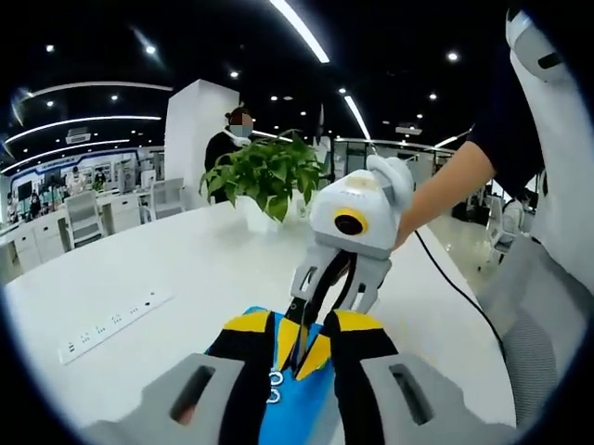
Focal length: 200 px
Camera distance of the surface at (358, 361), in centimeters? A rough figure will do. 6 cm
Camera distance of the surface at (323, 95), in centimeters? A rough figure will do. 370 cm
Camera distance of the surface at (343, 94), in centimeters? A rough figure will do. 347 cm
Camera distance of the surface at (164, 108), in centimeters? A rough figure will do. 311 cm
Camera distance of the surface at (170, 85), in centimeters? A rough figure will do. 239 cm
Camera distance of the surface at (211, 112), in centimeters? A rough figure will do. 269 cm
